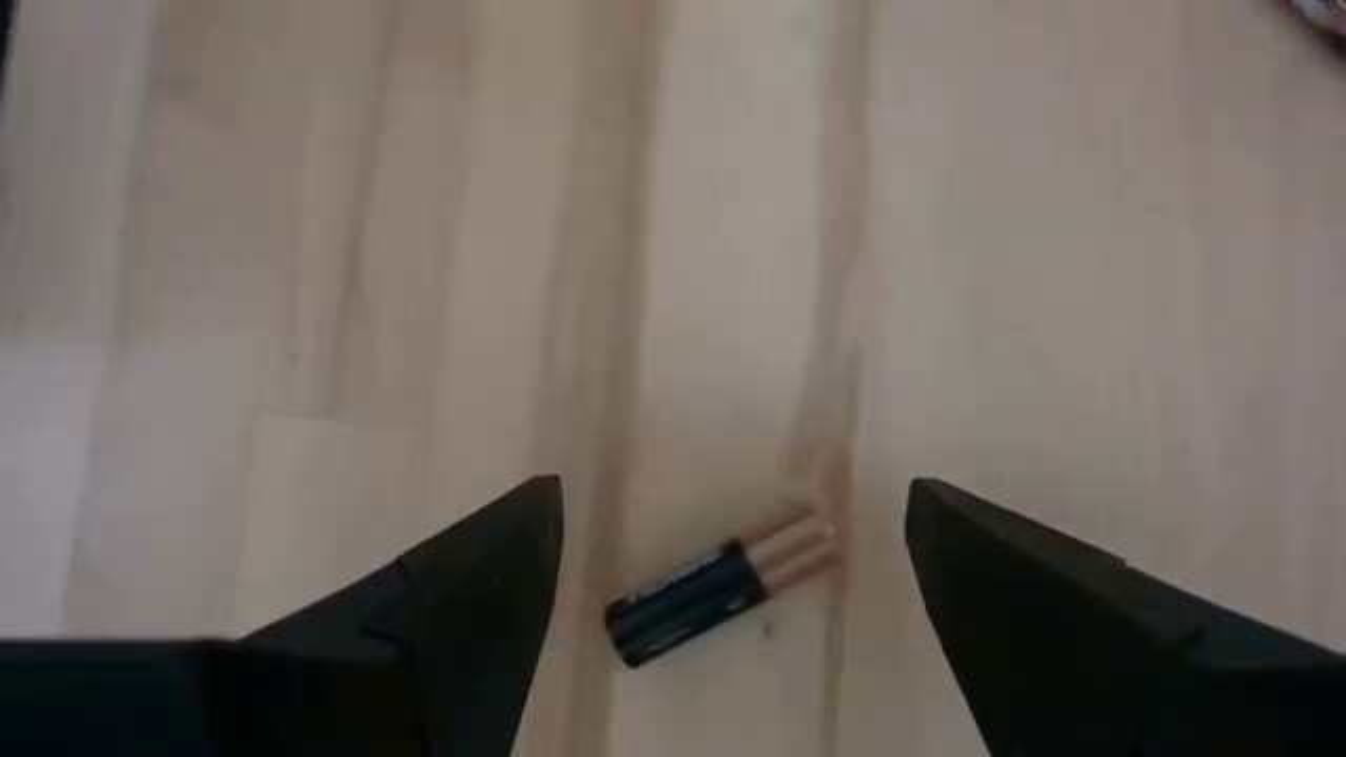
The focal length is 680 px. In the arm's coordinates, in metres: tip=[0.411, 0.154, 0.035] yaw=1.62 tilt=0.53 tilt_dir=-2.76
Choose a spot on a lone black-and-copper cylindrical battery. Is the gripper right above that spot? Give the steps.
Lone black-and-copper cylindrical battery: at (722, 589)
Going straight down, the gripper lands at: (760, 493)
Error right in the picture ≈ -0.006 m
Error up in the picture ≈ -0.019 m
Picture right, in the arm's axes = (cos(yaw), sin(yaw)) = (cos(1.62), sin(1.62)) = (-0.049, 0.999)
Picture up, in the arm's axes = (-sin(yaw), cos(yaw)) = (-0.999, -0.049)
Move = error right · picture right + error up · picture up = -0.006 · (-0.049, 0.999) + (-0.019) · (-0.999, -0.049) = (0.019, -0.005) m
Goal = tip + move = (0.411, 0.154) + (0.019, -0.005) = (0.430, 0.149) m
Distance to move = √(0.019² + (-0.005)²) = 0.01965 m
Lined up (within 0.02 m)? 0.01965 < 0.02, so yes
